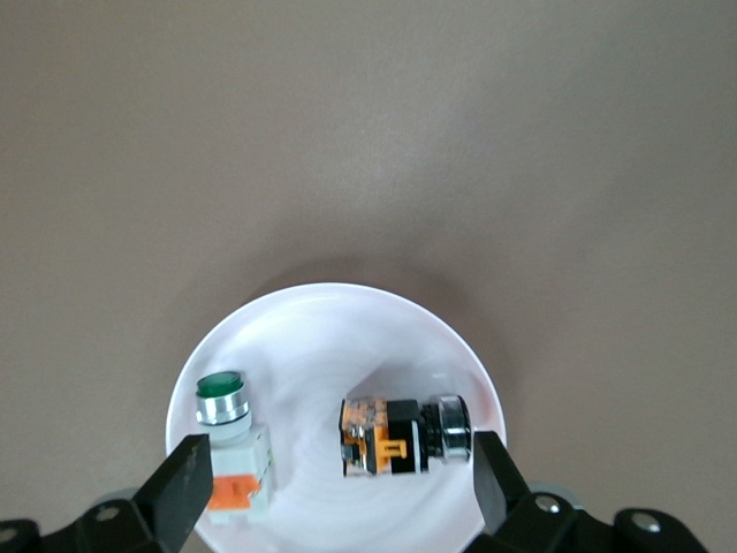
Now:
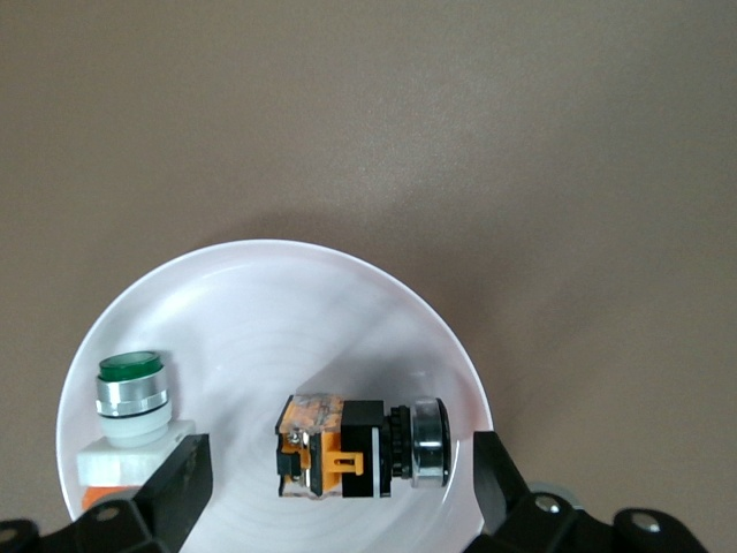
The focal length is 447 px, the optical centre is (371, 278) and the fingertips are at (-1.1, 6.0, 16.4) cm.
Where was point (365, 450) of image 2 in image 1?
[407, 438]
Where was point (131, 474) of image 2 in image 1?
[229, 466]
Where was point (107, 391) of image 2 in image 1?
[205, 405]
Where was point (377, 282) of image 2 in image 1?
[403, 308]
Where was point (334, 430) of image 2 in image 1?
[383, 425]
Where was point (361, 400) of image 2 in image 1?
[398, 400]
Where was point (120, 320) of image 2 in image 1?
[208, 350]
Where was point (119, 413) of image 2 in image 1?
[215, 421]
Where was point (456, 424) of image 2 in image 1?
[474, 414]
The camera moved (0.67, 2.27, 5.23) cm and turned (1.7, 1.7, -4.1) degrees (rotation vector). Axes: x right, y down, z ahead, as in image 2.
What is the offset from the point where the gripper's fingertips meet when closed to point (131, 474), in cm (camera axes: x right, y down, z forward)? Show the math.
Same point in image 1: (229, 466)
Lens distortion: small
With the camera's turn undone = (229, 466) rotated by (-1.7, -1.7, 4.1) degrees = (198, 472)
Shift in x = 198 − 131 = 67 px
Pixels from centre = 198 − 371 = -173 px
Depth = (focal length × move right − pixels from centre × move ahead) / shift = (447 × 0.67 − (-173) × 5.23) / 67 = (299.49 − (-904.79)) / 67 = 1204.28 / 67 = 18.0 cm
Right of the camera = (x − centre x) × depth / focal length = (131 − 371) × 18.0 / 447 = -9.7 cm
Down from the camera = (y − centre y) × depth / focal length = (474 − 278) × 18.0 / 447 = 7.9 cm
From the fingertips = (right, down, depth) − fingertips = (-9.7, 7.9, 18.0) − (-1.1, 6.0, 16.4) = (-8.6, 1.9, 1.6) cm
Is that point where the fingertips would close? no
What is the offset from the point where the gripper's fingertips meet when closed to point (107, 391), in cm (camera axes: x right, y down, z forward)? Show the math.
Same point in image 1: (205, 405)
Lens distortion: small
With the camera's turn undone = (205, 405) rotated by (-1.7, -1.7, 4.1) degrees = (179, 408)
Shift in x = 179 − 107 = 72 px
Pixels from centre = 179 − 371 = -192 px
Depth = (focal length × move right − pixels from centre × move ahead) / shift = (447 × 0.67 − (-192) × 5.23) / 72 = (299.49 − (-1004.16)) / 72 = 1303.65 / 72 = 18.1 cm
Right of the camera = (x − centre x) × depth / focal length = (107 − 371) × 18.1 / 447 = -10.7 cm
Down from the camera = (y − centre y) × depth / focal length = (391 − 278) × 18.1 / 447 = 4.6 cm
From the fingertips = (right, down, depth) − fingertips = (-10.7, 4.6, 18.1) − (-1.1, 6.0, 16.4) = (-9.6, -1.4, 1.7) cm
Is that point where the fingertips would close? no
